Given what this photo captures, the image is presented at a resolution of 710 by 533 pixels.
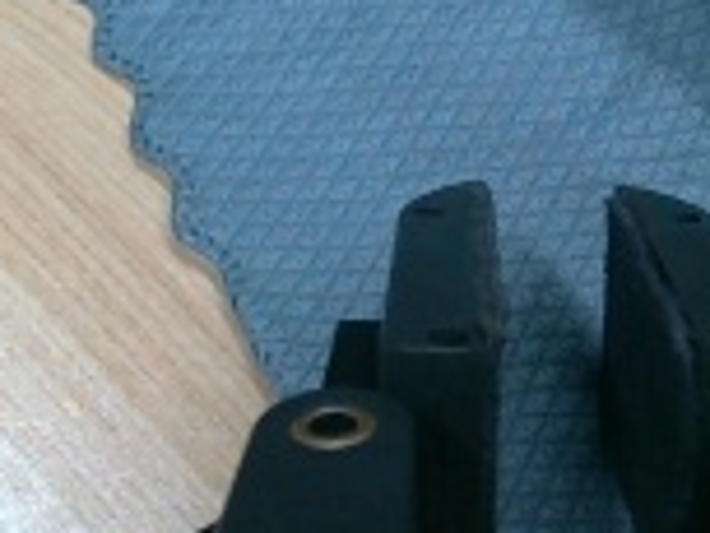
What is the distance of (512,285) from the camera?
101 mm

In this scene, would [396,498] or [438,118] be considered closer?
[396,498]

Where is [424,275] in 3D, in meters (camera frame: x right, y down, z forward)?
(0.006, 0.001, 0.080)

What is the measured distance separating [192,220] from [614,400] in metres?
0.055

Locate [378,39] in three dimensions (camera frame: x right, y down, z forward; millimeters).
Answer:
(3, -29, 129)

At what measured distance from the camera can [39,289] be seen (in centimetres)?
12.0

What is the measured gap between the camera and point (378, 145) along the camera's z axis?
116 millimetres

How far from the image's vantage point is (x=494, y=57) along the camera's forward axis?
0.127 metres

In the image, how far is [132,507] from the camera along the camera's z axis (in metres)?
0.110

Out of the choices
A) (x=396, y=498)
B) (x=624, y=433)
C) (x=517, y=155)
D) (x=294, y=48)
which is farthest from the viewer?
(x=294, y=48)

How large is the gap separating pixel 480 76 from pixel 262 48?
0.028 m

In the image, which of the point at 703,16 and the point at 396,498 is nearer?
the point at 396,498

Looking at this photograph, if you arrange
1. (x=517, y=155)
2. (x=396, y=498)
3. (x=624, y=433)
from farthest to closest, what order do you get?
(x=517, y=155) → (x=624, y=433) → (x=396, y=498)

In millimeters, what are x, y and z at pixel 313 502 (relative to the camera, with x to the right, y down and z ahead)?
(-2, 14, 62)

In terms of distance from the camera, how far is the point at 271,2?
132 millimetres

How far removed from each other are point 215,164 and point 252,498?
2.65 inches

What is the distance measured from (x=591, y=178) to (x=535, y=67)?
1.01 inches

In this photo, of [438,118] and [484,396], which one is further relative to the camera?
[438,118]

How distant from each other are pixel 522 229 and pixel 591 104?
2.4 cm

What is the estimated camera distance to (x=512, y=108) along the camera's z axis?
0.382ft

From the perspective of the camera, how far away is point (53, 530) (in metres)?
0.109

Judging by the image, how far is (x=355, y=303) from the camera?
0.103m
